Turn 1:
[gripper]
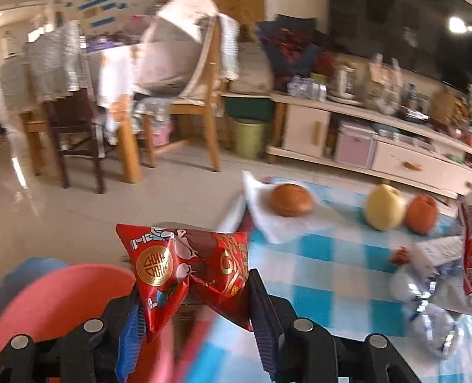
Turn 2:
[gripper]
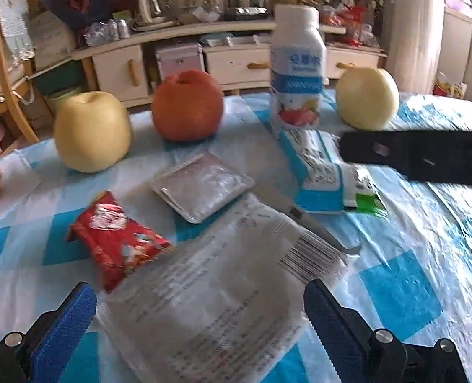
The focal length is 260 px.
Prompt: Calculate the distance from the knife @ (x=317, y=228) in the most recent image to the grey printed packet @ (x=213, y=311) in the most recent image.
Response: Straight-line distance, the knife @ (x=317, y=228) in the most recent image to the grey printed packet @ (x=213, y=311) in the most recent image: 84 mm.

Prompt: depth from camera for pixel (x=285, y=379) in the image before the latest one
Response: The camera sees pixel (x=285, y=379) in the image before the latest one at a depth of 61 mm.

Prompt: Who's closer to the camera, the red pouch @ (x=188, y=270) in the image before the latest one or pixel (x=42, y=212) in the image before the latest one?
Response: In the comparison between the red pouch @ (x=188, y=270) in the image before the latest one and pixel (x=42, y=212) in the image before the latest one, the closer to the camera is the red pouch @ (x=188, y=270) in the image before the latest one.

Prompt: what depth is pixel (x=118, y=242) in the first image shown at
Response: Pixel (x=118, y=242) in the first image shown has a depth from the camera of 1017 mm.

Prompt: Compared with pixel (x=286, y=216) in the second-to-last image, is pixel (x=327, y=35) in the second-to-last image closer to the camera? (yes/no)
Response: no

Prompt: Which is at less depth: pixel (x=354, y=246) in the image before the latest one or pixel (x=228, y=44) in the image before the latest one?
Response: Out of pixel (x=354, y=246) in the image before the latest one and pixel (x=228, y=44) in the image before the latest one, closest to the camera is pixel (x=354, y=246) in the image before the latest one.

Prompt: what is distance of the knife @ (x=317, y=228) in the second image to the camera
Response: The camera's distance to the knife @ (x=317, y=228) in the second image comes out to 161 mm.

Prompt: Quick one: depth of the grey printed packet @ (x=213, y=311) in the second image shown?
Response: The distance between the lens and the grey printed packet @ (x=213, y=311) in the second image shown is 126 mm.

